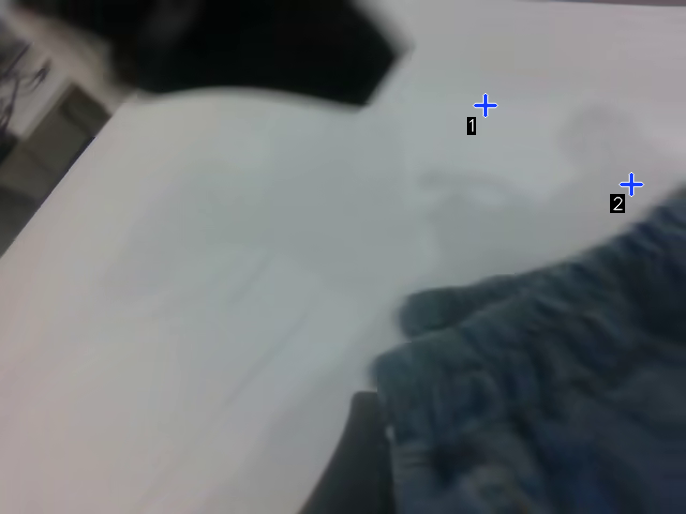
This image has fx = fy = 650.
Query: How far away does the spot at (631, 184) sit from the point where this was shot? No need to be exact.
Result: 31 centimeters.
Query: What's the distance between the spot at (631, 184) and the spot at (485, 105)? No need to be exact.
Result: 12 centimeters.
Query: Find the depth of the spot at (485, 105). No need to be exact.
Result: 40 centimeters.
